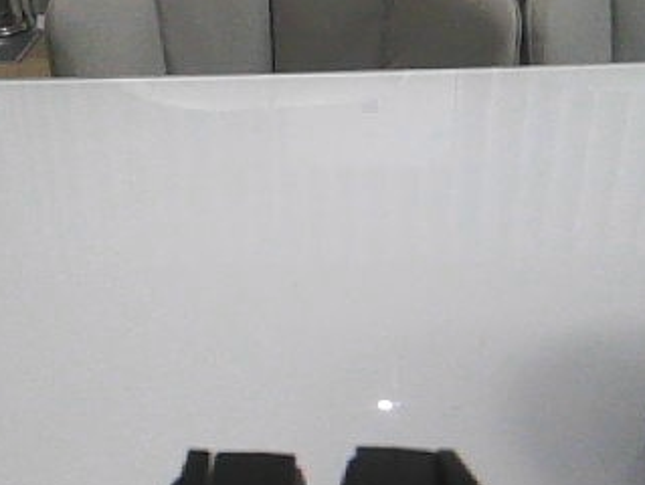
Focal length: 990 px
### For the spot at pixel x=494, y=23 and the spot at pixel x=466, y=298, whose distance to the camera is larger?
The spot at pixel x=494, y=23.

### For the spot at pixel x=241, y=259 and the spot at pixel x=451, y=405, whose distance to the camera is larger?
The spot at pixel x=241, y=259.

### For the spot at pixel x=302, y=176 and the spot at pixel x=152, y=37, whose distance to the camera is larger?
The spot at pixel x=152, y=37.

### How far is the spot at pixel x=324, y=237 from where the picture was taken? No need to be exact.
57 cm.

### Find the distance between the spot at pixel x=324, y=237 and the spot at pixel x=241, y=259. No need to be exact.
5 cm.

### Compute the norm of the vector from the spot at pixel x=466, y=298 to the spot at pixel x=152, y=37. No need to be exact.
61 cm.

### From the spot at pixel x=494, y=23, how far is the spot at pixel x=451, y=405? No need to be exact.
65 cm.

